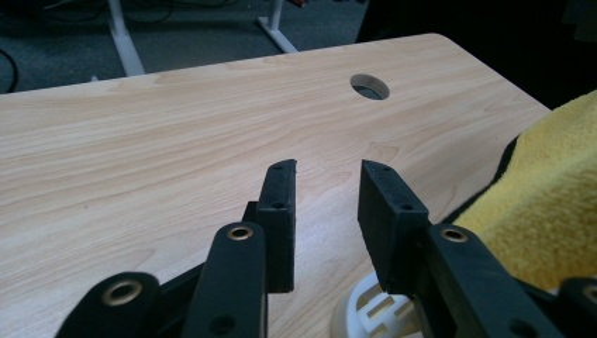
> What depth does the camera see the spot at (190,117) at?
Approx. 10.5 in.
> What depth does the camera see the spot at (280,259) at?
Approx. 3.1 in.
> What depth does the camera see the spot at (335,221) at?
Approx. 9.1 in.
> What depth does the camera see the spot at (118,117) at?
Approx. 9.8 in.
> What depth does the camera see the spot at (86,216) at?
Approx. 7.6 in.
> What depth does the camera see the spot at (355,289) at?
Approx. 6.8 in.
